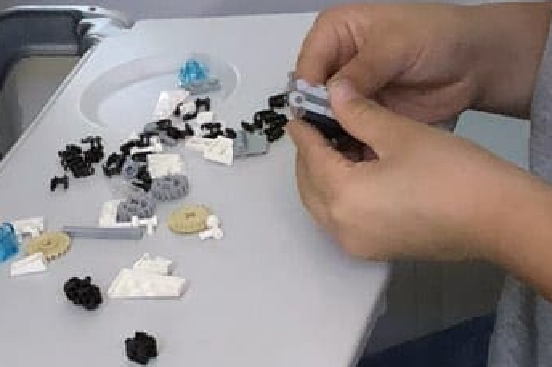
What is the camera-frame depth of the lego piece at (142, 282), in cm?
71.0
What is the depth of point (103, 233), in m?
0.760
